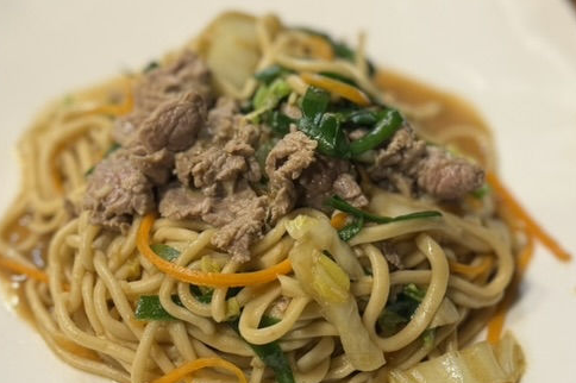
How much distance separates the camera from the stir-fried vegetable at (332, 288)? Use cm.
about 39.8 cm

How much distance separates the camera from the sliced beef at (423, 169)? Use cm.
about 43.2 cm

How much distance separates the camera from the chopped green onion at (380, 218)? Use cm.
about 41.9 cm

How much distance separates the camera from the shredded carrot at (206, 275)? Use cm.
about 40.4 cm

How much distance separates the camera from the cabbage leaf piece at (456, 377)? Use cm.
about 39.4 cm

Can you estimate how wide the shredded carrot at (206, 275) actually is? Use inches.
about 0.2 in

